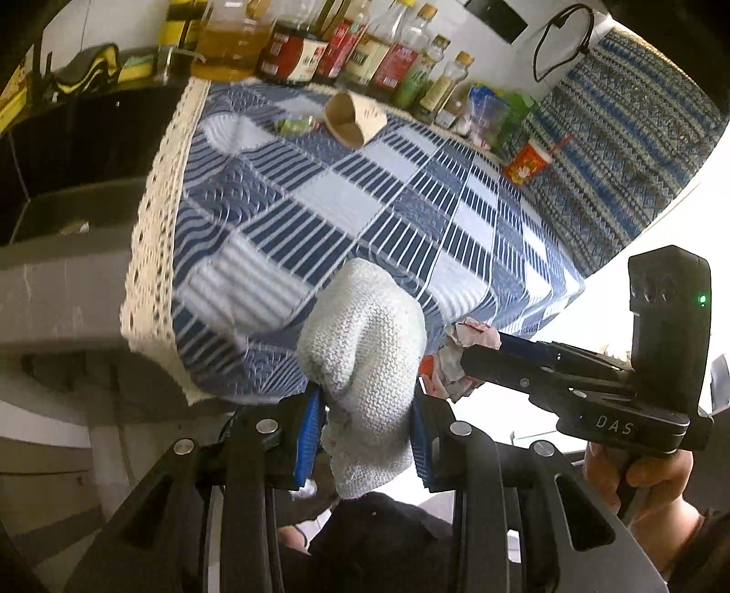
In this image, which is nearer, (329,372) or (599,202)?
(329,372)

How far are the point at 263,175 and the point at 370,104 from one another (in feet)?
0.606

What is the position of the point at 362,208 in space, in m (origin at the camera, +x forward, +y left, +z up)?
(0.271, 0.005, 0.096)

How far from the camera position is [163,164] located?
17.9 cm

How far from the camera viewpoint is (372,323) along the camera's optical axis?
0.316 ft

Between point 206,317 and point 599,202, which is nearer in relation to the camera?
point 206,317

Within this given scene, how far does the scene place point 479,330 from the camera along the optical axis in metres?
0.163

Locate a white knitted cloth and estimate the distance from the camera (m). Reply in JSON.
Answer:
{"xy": [365, 365], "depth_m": 0.092}

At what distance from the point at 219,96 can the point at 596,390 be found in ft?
1.561

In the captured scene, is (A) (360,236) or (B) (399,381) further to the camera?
(A) (360,236)

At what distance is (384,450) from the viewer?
95 mm

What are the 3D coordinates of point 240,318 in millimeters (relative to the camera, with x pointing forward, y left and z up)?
(168, 80, -9)

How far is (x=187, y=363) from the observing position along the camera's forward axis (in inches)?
6.58

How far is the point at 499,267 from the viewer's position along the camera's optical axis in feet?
1.149

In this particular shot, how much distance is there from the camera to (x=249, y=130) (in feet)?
0.836

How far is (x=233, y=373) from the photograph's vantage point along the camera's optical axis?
199mm

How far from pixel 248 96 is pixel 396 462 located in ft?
1.443

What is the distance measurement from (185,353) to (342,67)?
0.527 m
